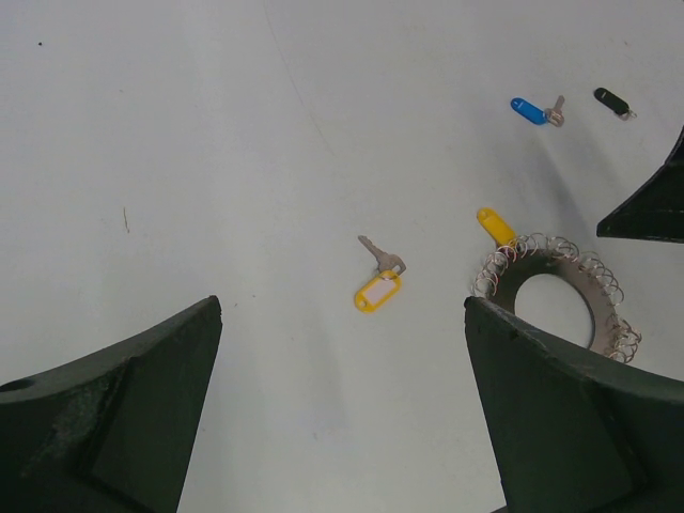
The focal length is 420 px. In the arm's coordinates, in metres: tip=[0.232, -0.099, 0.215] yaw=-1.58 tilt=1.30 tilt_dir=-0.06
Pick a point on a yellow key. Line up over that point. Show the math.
Yellow key: at (386, 283)
Going straight down, the gripper lands at: (300, 383)
Offset right in the image ≈ 0.073 m
Offset up in the image ≈ 0.087 m
Image right, in the arm's axes = (cos(yaw), sin(yaw)) = (cos(-1.58), sin(-1.58)) = (-0.009, -1.000)
Image up, in the arm's axes = (-sin(yaw), cos(yaw)) = (1.000, -0.009)
Move = offset right × image right + offset up × image up = 0.073 × (-0.009, -1.000) + 0.087 × (1.000, -0.009) = (0.086, -0.074) m
New position = tip + move = (0.232, -0.099) + (0.086, -0.074) = (0.318, -0.173) m
Distance to move = √(0.086² + (-0.074)²) = 0.113 m
Lined up to begin with (within 0.02 m)? 0.113 ≥ 0.02, so no
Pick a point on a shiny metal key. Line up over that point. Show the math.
Shiny metal key: at (388, 262)
Going straight down, the gripper lands at: (300, 383)
Offset right in the image ≈ 0.077 m
Offset up in the image ≈ 0.110 m
Image right, in the arm's axes = (cos(yaw), sin(yaw)) = (cos(-1.58), sin(-1.58)) = (-0.009, -1.000)
Image up, in the arm's axes = (-sin(yaw), cos(yaw)) = (1.000, -0.009)
Move = offset right × image right + offset up × image up = 0.077 × (-0.009, -1.000) + 0.110 × (1.000, -0.009) = (0.109, -0.078) m
New position = tip + move = (0.232, -0.099) + (0.109, -0.078) = (0.341, -0.177) m
Distance to move = √(0.109² + (-0.078)²) = 0.134 m
Lined up to begin with (within 0.02 m)? 0.134 ≥ 0.02, so no
